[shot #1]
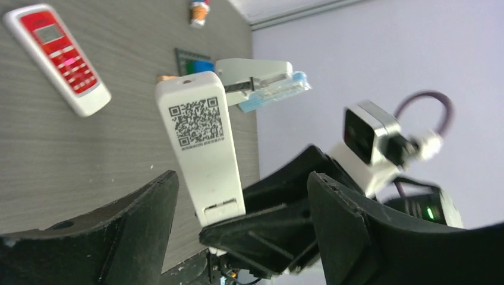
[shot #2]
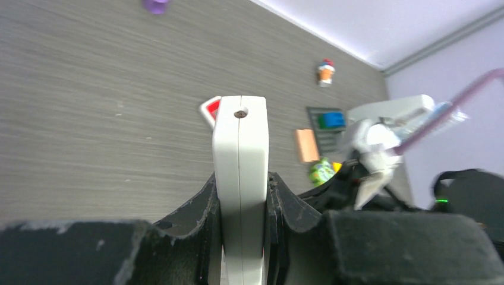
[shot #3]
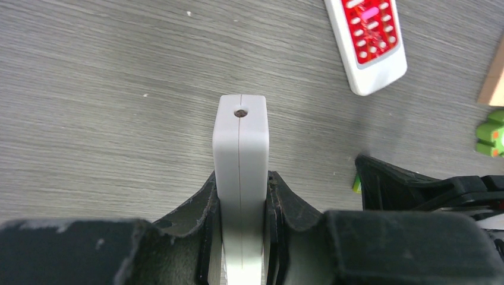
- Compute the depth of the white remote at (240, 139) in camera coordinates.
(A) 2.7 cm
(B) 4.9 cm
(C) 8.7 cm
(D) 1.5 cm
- C
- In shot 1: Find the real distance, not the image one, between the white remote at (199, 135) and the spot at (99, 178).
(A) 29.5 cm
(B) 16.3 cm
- A
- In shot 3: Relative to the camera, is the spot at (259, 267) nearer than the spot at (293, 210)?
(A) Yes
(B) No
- B
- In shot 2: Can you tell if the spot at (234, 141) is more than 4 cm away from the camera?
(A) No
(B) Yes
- B
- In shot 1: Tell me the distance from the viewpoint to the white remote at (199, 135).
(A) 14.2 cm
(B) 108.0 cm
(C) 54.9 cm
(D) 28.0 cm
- A
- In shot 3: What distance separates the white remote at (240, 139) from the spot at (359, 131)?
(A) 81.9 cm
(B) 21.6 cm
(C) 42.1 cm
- B
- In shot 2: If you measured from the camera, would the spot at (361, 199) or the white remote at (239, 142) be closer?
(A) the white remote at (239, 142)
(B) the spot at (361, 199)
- A
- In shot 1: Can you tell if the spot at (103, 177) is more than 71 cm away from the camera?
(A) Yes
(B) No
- B
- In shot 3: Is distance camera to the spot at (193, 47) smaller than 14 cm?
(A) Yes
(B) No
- B
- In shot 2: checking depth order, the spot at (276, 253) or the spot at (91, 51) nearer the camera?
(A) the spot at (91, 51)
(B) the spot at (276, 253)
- B
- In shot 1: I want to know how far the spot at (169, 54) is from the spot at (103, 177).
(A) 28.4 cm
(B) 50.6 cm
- A
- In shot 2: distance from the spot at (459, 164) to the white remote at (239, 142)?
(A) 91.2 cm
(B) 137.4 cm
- A
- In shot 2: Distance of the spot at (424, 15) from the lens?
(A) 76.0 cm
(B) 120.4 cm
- A
